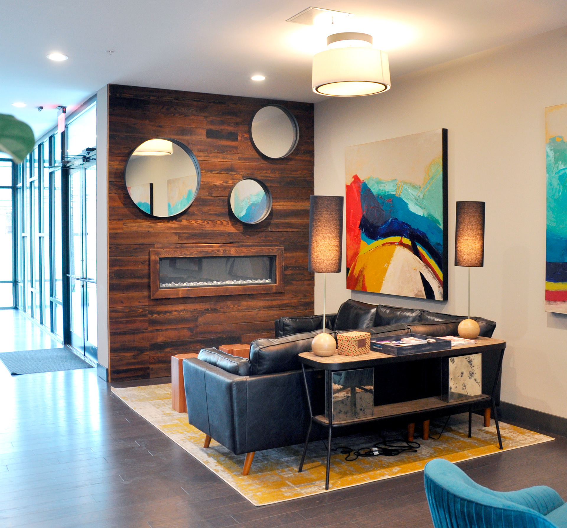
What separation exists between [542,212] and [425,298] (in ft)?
4.57

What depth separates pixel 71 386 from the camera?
5.86 m

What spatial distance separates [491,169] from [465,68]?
916 mm

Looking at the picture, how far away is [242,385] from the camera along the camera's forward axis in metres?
3.48

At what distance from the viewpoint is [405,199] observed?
5656 millimetres

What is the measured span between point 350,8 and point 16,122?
3880mm

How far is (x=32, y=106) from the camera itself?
6.66m

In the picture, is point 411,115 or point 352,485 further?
point 411,115

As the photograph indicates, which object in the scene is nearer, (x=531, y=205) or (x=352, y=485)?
(x=352, y=485)

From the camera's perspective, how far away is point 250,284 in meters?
6.85

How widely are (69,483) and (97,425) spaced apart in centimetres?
113

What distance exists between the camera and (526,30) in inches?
173

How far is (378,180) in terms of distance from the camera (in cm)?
599

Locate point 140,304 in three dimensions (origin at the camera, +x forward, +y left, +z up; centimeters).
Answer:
(619, 146, -42)

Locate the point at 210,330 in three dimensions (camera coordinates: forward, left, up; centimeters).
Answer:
(657, 79, -72)

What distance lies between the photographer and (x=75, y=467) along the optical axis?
375 cm

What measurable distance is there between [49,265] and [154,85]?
3.64 metres

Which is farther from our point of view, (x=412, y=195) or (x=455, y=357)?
(x=412, y=195)

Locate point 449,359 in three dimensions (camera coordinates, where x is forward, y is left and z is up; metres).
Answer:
(3.98, -1.09, -0.63)

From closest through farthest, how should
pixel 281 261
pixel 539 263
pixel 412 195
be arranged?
pixel 539 263 → pixel 412 195 → pixel 281 261

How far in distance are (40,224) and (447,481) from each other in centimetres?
813

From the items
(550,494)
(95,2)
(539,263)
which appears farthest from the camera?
(539,263)

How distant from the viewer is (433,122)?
5.41 m
